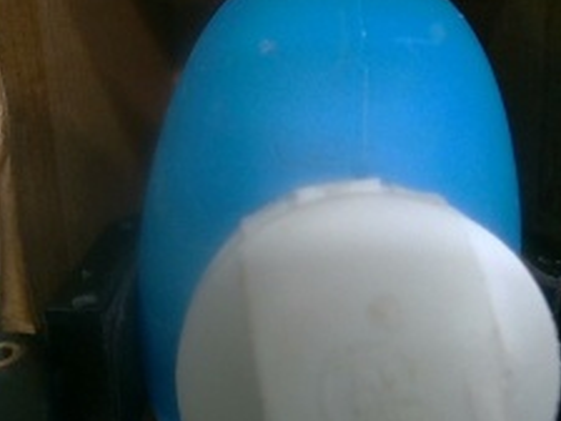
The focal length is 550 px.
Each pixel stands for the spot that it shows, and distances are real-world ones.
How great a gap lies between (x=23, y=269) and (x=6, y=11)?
4.0 centimetres

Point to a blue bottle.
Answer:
(341, 126)

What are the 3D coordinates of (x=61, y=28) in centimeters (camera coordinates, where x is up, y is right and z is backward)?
(3.5, -4.3, -10.4)

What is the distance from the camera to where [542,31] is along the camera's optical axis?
10.2 cm

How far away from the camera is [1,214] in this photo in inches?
3.03

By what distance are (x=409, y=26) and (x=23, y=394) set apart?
6.0cm

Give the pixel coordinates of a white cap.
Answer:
[371,352]

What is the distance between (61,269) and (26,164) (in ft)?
0.058

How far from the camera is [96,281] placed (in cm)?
7.4

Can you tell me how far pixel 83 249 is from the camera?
0.299 feet

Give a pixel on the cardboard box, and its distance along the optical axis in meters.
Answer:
(16, 101), 0.082 meters

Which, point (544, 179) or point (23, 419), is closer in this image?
point (23, 419)

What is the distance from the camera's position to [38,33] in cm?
9.3

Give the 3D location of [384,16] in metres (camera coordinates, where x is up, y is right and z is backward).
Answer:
(0.021, 0.011, -0.061)

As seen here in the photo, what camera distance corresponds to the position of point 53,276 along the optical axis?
0.256 ft

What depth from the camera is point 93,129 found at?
4.67 inches

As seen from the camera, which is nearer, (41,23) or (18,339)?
(18,339)

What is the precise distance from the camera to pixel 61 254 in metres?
0.081
